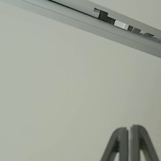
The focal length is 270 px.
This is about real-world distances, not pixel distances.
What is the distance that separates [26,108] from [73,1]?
0.295m

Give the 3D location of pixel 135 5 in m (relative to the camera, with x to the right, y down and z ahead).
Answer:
(0.122, -0.167, 0.593)

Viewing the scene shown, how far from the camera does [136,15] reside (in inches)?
23.73

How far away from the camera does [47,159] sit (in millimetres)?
819

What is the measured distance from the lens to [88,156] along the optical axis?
2.654ft

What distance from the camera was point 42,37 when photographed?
0.633m

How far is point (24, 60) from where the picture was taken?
25.76 inches

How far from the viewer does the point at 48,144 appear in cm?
78.0

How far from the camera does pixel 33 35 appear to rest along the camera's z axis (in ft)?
2.072

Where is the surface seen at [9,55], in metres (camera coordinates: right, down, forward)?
(-0.158, -0.056, 0.652)

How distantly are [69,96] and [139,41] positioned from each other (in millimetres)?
220

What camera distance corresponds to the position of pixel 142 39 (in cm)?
61.6

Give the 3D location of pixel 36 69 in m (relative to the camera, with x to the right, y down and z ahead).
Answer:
(-0.099, -0.024, 0.663)

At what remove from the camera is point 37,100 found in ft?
2.294
